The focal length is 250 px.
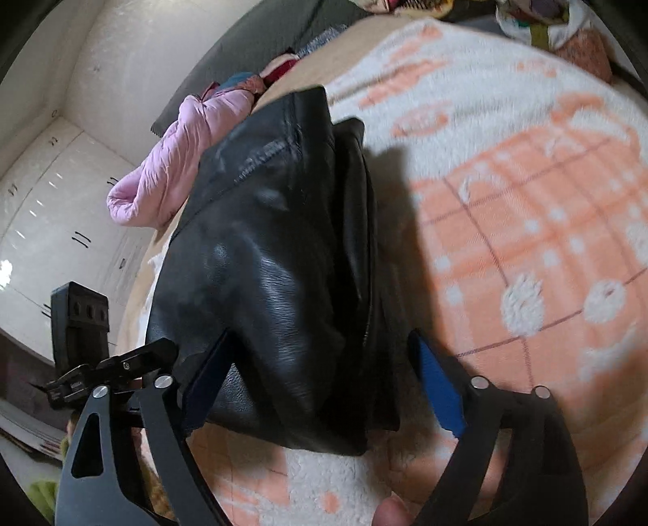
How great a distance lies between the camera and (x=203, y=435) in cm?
20.0

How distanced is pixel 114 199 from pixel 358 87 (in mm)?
1368

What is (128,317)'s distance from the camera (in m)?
0.99

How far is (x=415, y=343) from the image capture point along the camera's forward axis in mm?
107

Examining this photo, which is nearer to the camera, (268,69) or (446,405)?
(446,405)

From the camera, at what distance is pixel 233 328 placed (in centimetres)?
11.6

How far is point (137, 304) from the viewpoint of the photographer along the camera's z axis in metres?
0.87

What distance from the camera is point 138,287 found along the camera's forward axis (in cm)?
104.4

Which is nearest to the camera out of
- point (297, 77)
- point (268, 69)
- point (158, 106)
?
point (297, 77)

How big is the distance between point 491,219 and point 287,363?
0.13 m

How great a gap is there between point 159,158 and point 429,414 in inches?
49.18

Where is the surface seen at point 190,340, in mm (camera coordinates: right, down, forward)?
(-84, 48, 138)

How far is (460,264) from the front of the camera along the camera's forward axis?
0.403 feet

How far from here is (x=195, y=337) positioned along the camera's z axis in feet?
0.45

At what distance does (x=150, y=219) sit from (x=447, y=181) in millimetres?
1350

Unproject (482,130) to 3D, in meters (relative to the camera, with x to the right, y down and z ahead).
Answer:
(0.129, -0.108, 0.147)

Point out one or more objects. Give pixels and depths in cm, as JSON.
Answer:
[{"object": "pink puffy coat", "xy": [177, 161], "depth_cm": 90.7}, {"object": "jacket", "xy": [275, 259], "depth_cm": 10.7}]
